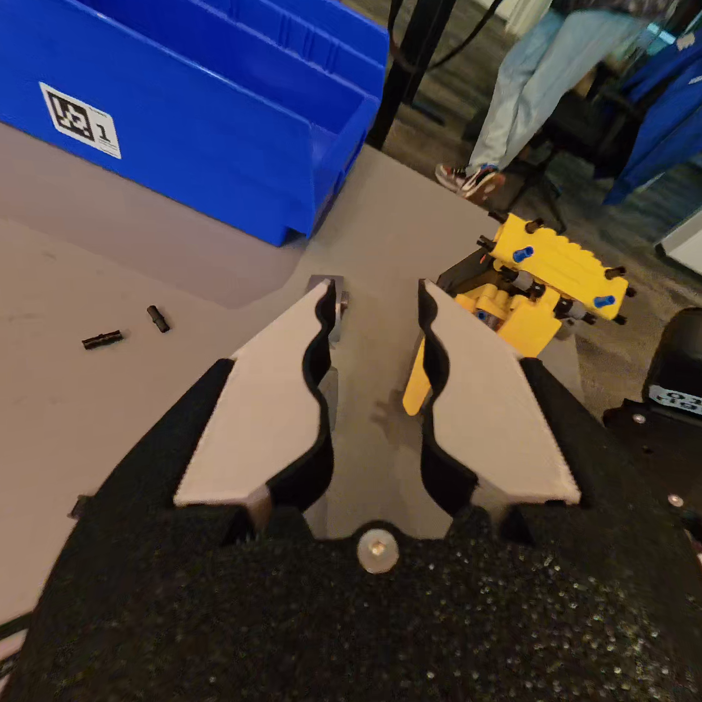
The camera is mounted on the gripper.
In this photo, of pixel (188, 423) and pixel (243, 318), the one closer to the camera is pixel (188, 423).
Seen from the camera, pixel (394, 102) lies at a depth of 134.0 centimeters.
Pixel (41, 557) has a depth from the camera of 15.3 centimeters.
